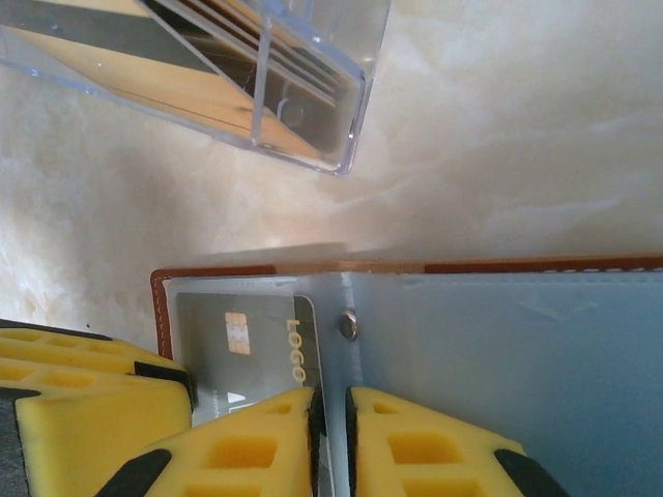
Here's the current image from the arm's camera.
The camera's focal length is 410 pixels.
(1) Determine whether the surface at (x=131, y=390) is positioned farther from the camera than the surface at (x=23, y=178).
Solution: nope
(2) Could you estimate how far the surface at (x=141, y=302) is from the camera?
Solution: approx. 15.2 cm
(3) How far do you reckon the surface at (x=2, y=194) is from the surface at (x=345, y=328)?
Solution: approx. 22.1 cm
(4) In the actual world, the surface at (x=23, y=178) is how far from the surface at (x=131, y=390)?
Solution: approx. 15.8 cm
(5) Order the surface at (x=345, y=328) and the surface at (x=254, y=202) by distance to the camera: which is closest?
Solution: the surface at (x=345, y=328)
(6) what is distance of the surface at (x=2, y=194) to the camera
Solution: approx. 21.2 cm
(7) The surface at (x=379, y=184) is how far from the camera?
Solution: approx. 8.9 cm
